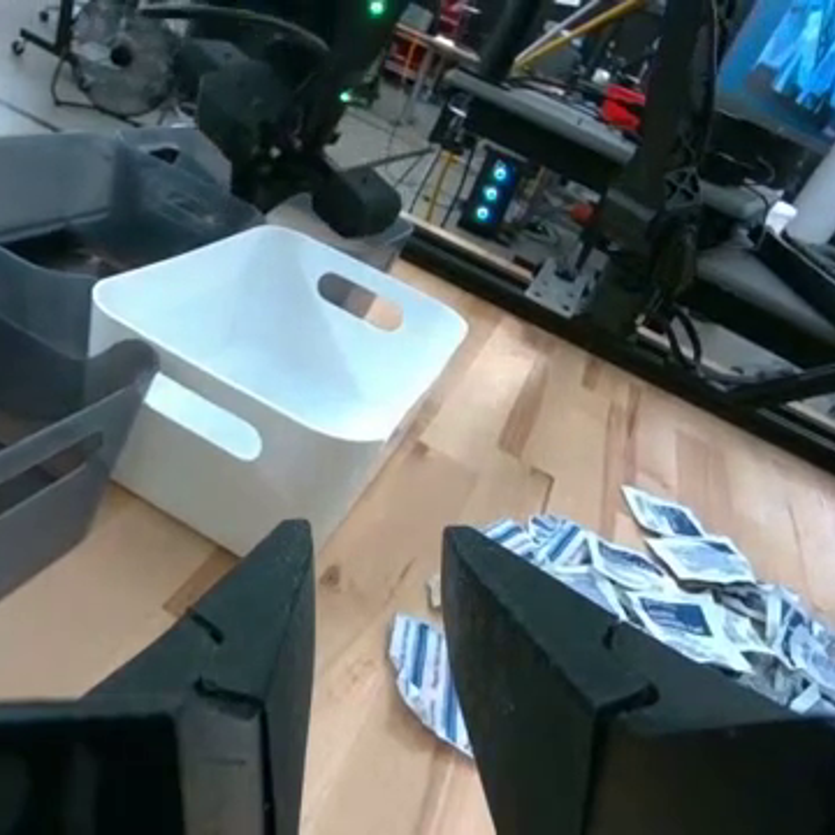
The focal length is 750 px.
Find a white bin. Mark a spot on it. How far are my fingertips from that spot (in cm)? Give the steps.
Where the fingertips would meet: pixel (386, 548), depth ≈ 11.0 cm
White bin: pixel (226, 409), depth ≈ 29.8 cm
Forward = object depth − fingertip depth = 29.8 − 11.0 = 18.8 cm
Right of the fingertips ≈ -4.6 cm
Down from the fingertips ≈ -2.2 cm
Straight-line distance = √(forward² + right² + down²) = √(18.8² + (-4.6)² + (-2.2)²) = 19.5 cm
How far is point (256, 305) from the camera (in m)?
0.468
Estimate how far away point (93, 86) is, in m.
3.047
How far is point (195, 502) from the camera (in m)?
0.330
